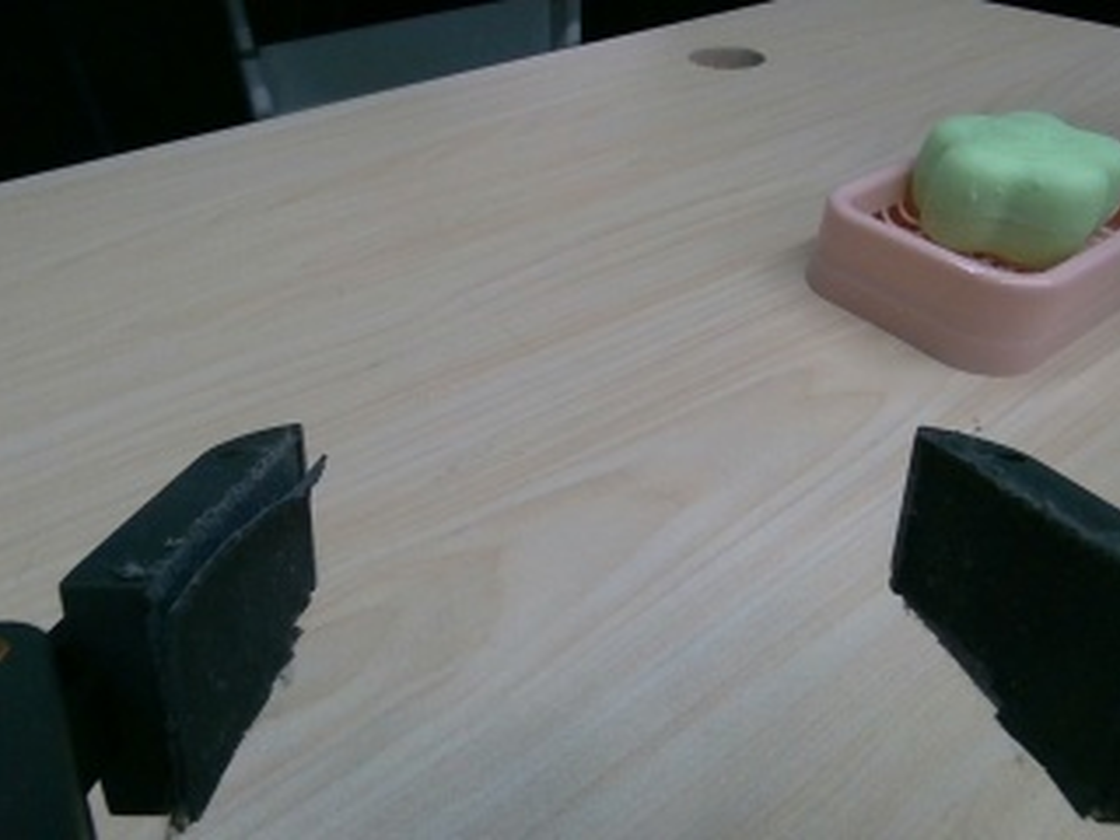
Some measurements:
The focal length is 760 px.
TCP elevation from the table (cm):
7.9
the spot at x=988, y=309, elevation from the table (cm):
2.3
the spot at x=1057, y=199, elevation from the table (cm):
4.5
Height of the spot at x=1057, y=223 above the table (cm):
3.8
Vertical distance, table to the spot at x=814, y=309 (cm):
0.0
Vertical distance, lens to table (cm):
16.2
